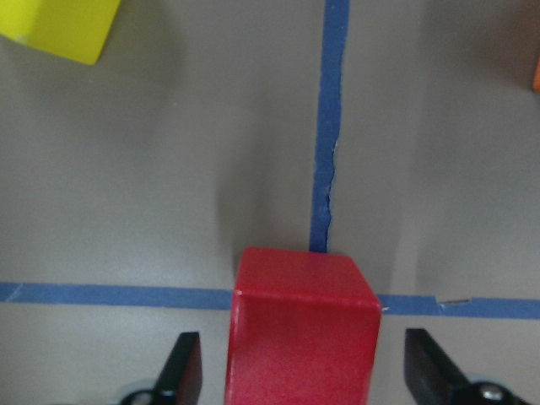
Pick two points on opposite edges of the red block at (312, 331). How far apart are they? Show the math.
Actual size ≈ 4.8 cm
Edges: (230, 325), (377, 336)
Size in the image = √((377 - 230)² + (336 - 325)²) = 147 px
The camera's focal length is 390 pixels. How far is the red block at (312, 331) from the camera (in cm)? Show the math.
Distance from the camera = focal length · actual size / size in the image = 390 · 4.8 / 147 = 12.7 cm
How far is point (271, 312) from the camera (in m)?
0.127
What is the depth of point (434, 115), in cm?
16.3
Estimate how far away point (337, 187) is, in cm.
16.8
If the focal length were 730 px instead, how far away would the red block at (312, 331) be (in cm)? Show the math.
Distance from the camera = focal length · actual size / size in the image = 730 · 4.8 / 147 = 23.8 cm
